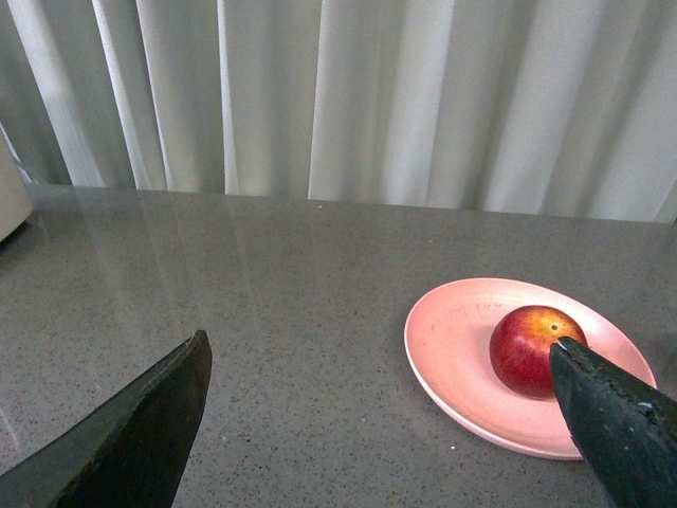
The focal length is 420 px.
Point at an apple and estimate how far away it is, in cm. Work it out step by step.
Location: (529, 347)
Endpoints: (506, 386), (558, 310)
Span in the image = √((558 - 506)² + (386 - 310)²) = 92 px
True span ≈ 8.1 cm
Depth = focal length × true span / span in the image = 420 × 8.1 / 92 = 37.0 cm
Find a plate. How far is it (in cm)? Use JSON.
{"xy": [455, 350], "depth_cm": 43.1}
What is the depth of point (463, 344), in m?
0.439
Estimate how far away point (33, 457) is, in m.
0.063
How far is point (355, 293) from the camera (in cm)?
51.9
